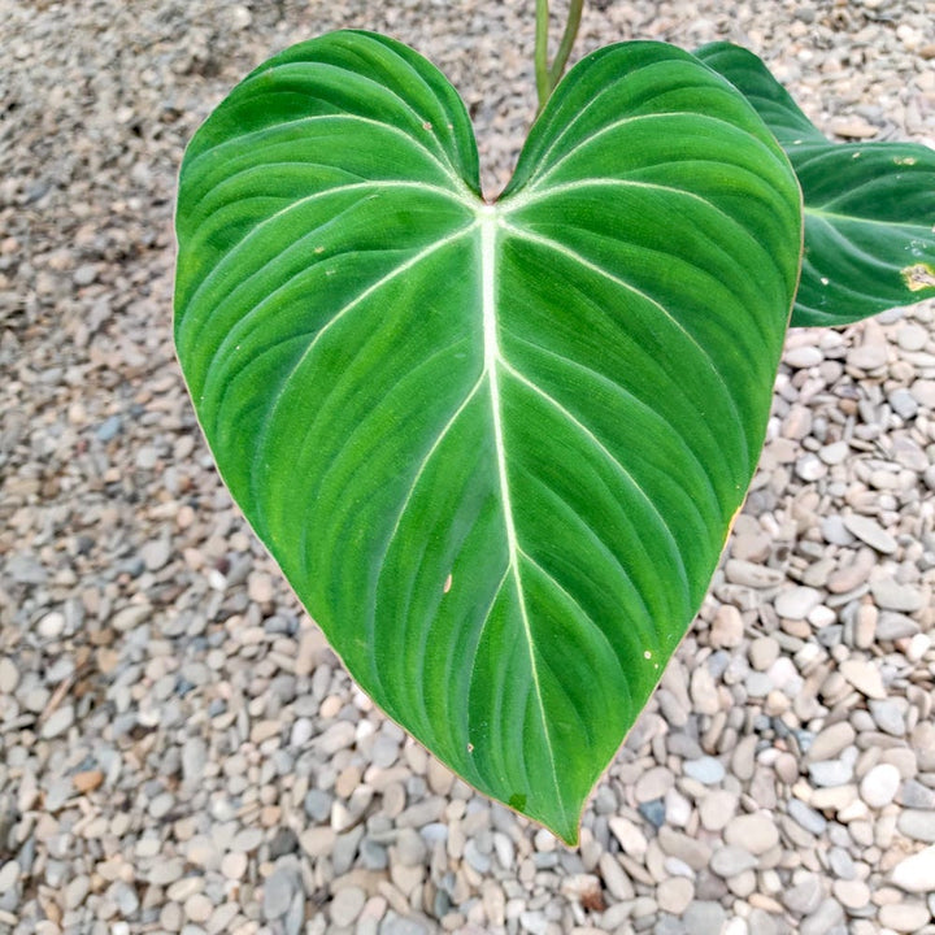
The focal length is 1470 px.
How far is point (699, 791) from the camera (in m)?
0.755
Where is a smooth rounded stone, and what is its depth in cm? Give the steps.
Position in the image: (752, 574)
Opposite edges: (725, 569), (785, 579)
Span in pixels = √((785 − 725)² + (579 − 569)²) = 61 px
Physical span ≈ 3.4 cm
Depth = focal length × physical span ÷ span in pixels = 1470 × 3.4 ÷ 61 = 81.9 cm
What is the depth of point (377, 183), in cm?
49.8
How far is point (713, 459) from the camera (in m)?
0.445
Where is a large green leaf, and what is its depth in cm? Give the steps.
Position in the image: (487, 377)
Opposite edges: (422, 59), (565, 838)
Span in pixels = √((565 − 422)² + (838 − 59)²) = 792 px
Physical span ≈ 24.7 cm
Depth = focal length × physical span ÷ span in pixels = 1470 × 24.7 ÷ 792 = 45.8 cm
